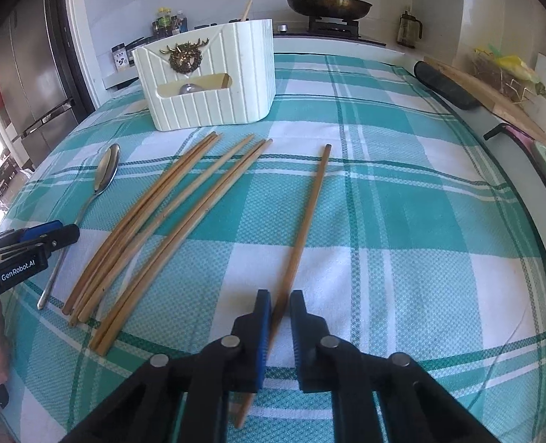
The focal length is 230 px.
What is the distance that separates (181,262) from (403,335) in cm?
14.4

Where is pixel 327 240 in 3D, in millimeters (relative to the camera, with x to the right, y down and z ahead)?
(35, 12, 147)

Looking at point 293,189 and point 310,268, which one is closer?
point 310,268

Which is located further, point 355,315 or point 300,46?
point 300,46

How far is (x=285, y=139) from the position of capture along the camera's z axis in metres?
0.226

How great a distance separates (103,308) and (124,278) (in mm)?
28

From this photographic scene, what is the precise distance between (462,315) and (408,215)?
0.282 ft

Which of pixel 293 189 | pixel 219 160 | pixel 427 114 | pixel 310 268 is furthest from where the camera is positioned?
pixel 427 114

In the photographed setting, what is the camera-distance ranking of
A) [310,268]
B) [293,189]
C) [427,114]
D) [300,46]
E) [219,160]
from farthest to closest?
[300,46] → [427,114] → [219,160] → [293,189] → [310,268]

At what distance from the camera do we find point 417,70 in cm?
36.8

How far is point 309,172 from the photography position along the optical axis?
190 millimetres

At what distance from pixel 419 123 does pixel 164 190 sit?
32.2cm

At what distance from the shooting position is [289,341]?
109mm

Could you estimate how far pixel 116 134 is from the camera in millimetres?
291

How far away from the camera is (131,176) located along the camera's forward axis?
0.212 metres

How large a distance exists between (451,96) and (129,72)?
0.916 m

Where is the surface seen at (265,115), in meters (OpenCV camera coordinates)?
(-0.009, -0.128, 0.259)

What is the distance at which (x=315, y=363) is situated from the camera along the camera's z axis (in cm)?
6.8

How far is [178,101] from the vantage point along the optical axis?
231mm

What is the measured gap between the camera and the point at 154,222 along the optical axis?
160mm

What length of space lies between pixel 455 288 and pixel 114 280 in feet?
0.777

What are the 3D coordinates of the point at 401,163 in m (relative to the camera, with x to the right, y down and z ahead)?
(0.123, -0.058, 0.195)

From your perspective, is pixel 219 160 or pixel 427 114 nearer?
pixel 219 160
